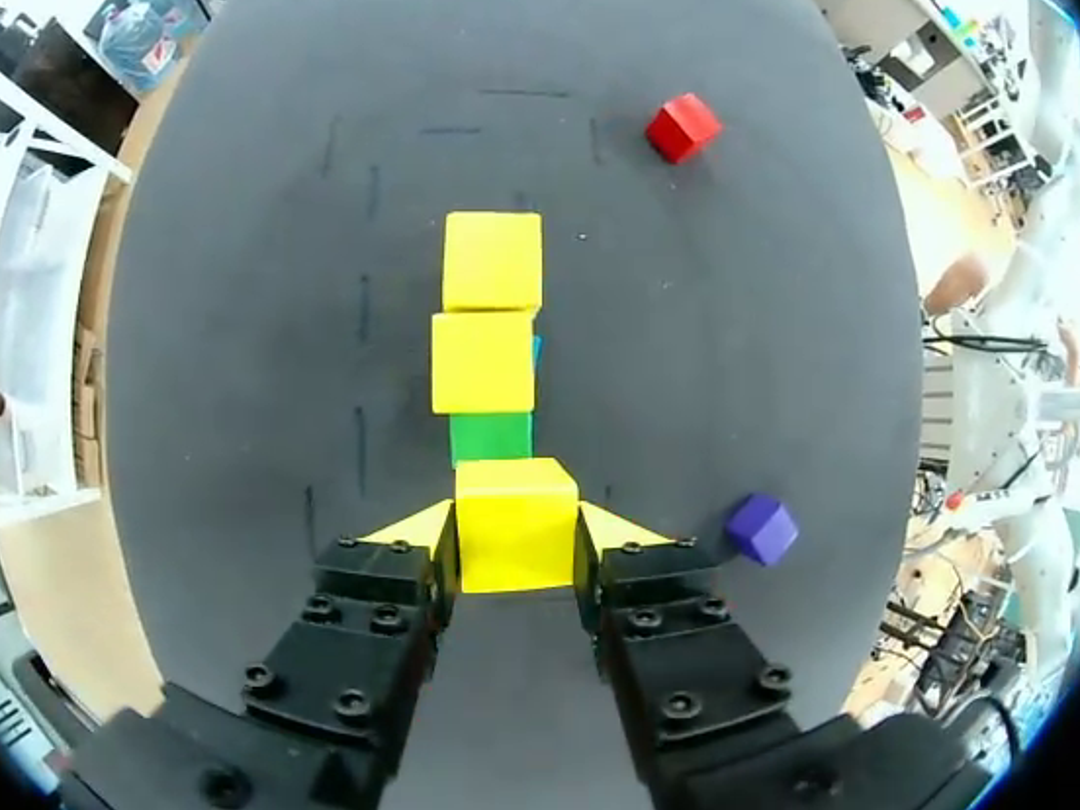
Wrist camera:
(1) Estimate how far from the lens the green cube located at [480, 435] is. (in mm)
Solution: Roughly 148 mm.
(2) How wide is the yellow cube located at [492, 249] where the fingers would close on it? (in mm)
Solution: Roughly 30 mm.
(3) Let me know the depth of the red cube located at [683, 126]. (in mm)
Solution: Roughly 199 mm.
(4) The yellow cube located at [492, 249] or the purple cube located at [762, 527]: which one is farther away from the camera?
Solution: The purple cube.
